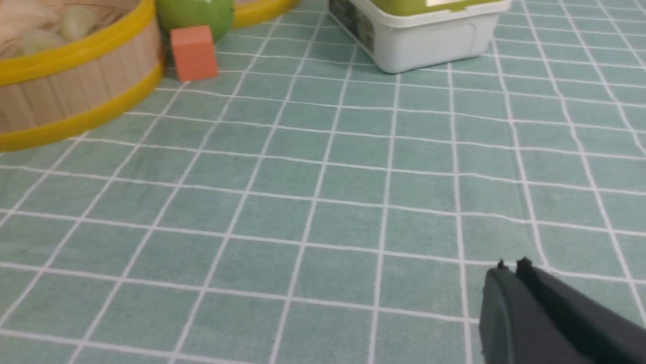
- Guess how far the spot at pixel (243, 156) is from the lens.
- roughly 34.6 centimetres
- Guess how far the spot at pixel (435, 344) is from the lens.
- roughly 23.4 centimetres
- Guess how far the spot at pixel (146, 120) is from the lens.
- roughly 37.9 centimetres
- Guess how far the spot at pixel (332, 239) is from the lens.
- roughly 28.5 centimetres
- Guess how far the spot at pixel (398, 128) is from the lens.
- roughly 37.6 centimetres
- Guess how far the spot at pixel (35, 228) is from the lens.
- roughly 28.8 centimetres
